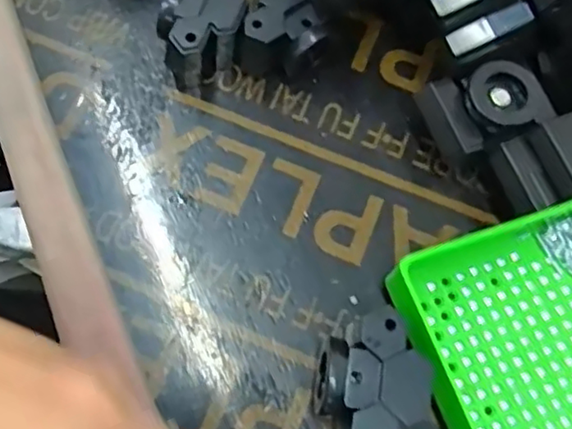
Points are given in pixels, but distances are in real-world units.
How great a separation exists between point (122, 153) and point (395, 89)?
0.480ft

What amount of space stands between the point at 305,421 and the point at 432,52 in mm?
199

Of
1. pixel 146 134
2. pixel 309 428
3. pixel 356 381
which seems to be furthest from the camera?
pixel 146 134

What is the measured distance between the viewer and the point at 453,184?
33.4 cm

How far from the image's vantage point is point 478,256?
312mm

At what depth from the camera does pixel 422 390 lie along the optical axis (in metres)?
0.26

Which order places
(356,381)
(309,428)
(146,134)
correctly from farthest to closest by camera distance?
(146,134) → (309,428) → (356,381)

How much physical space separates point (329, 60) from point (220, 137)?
0.240 feet

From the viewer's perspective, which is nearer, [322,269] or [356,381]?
[356,381]

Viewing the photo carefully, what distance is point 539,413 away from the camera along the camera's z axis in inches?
11.55

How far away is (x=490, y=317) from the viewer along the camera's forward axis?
0.30m

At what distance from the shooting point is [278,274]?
12.23 inches

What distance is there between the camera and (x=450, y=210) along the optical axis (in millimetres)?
329

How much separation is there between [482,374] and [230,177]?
14.4 cm

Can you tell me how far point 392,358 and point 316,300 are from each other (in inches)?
2.18

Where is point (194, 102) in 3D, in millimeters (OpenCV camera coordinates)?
(-48, -59, 331)

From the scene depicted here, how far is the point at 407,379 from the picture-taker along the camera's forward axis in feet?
0.86

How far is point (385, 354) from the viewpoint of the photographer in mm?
263

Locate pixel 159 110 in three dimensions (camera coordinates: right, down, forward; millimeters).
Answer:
(-66, -54, 328)

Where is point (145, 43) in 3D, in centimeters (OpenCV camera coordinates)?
(-7.5, -9.2, 33.6)

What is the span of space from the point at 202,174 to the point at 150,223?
1.42 inches

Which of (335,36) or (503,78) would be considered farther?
(335,36)
